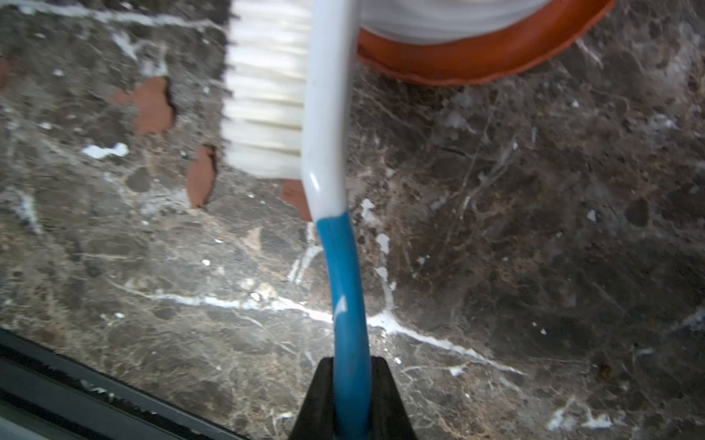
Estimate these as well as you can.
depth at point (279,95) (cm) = 8
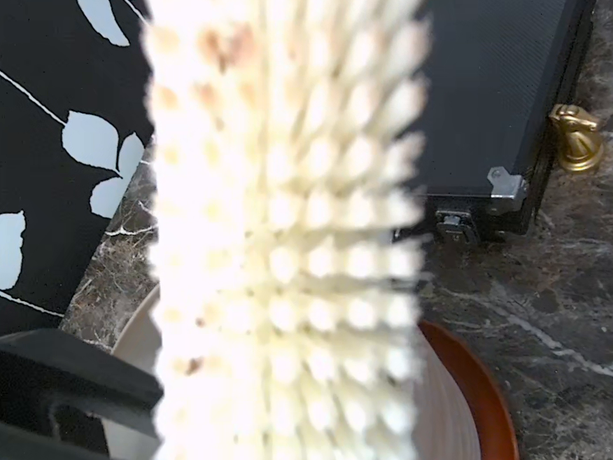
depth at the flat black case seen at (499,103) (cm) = 37
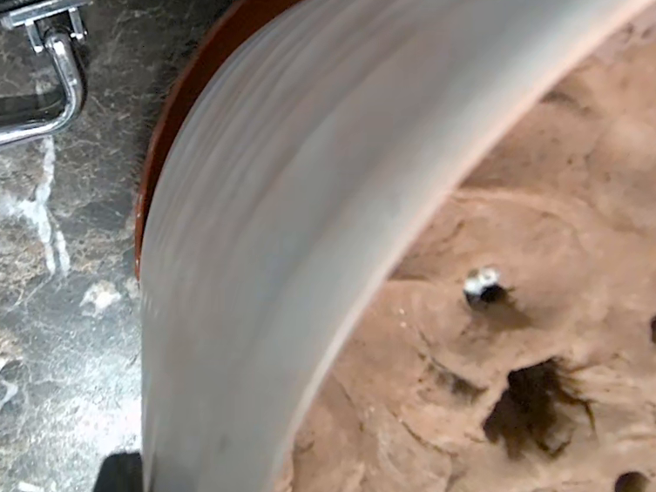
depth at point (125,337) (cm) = 23
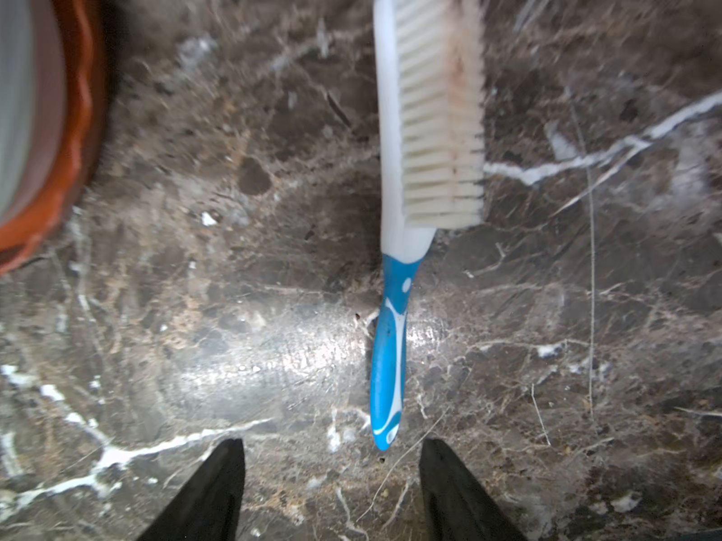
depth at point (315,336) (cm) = 16
